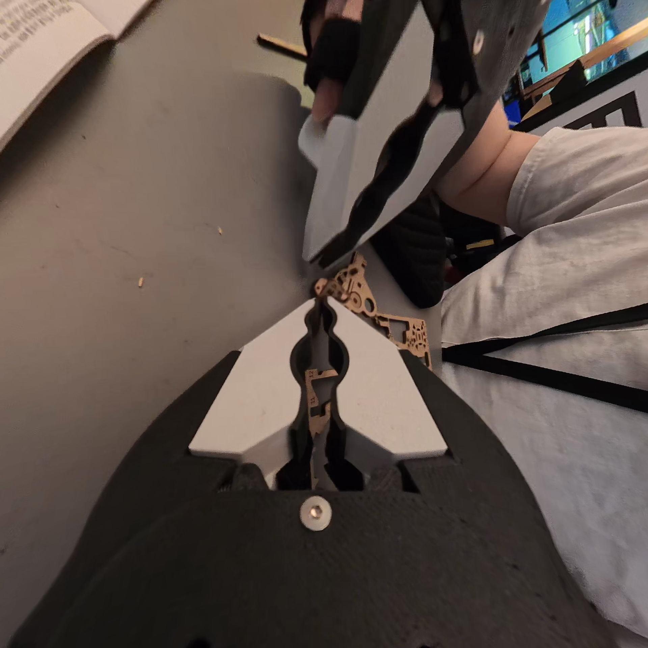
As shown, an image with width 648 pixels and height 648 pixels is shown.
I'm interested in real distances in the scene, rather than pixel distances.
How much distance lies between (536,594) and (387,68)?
149mm

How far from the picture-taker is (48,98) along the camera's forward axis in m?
0.09

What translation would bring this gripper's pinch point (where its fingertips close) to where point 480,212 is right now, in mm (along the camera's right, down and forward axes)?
(210, -135, 211)

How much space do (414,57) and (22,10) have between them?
121 millimetres

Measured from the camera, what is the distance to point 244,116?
0.14m

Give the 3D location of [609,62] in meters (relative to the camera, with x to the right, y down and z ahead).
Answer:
(4.175, -3.824, 3.982)

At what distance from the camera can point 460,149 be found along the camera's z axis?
0.495 feet

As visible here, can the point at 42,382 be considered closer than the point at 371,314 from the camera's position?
Yes

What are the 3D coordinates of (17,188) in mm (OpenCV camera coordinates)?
(-87, -39, 77)

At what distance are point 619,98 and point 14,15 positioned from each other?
0.79 m

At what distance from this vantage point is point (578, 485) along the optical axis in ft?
0.71

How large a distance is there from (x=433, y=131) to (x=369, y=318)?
0.12m

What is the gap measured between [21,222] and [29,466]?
0.07m

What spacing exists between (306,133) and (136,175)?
3.48 inches

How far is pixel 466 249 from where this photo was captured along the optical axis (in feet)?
5.29

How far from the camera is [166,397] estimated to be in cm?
9.7

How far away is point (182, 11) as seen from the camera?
0.12 metres

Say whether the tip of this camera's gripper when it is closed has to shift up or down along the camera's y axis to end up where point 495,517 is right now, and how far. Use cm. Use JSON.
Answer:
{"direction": "down", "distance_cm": 5.2}

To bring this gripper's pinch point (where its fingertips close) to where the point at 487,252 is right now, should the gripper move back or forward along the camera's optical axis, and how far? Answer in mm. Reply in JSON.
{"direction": "forward", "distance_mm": 1297}

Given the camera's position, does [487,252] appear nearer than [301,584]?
No

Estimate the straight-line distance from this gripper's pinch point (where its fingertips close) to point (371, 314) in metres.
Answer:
0.06

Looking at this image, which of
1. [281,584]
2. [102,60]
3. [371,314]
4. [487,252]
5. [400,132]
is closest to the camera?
[281,584]

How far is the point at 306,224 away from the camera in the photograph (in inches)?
5.42

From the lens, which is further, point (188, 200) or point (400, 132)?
point (400, 132)

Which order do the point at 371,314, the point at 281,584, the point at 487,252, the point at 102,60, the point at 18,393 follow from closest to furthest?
the point at 281,584, the point at 18,393, the point at 102,60, the point at 371,314, the point at 487,252

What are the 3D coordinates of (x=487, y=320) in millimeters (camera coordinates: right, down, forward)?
(179, -4, 298)

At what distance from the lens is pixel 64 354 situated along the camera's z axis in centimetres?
7.9
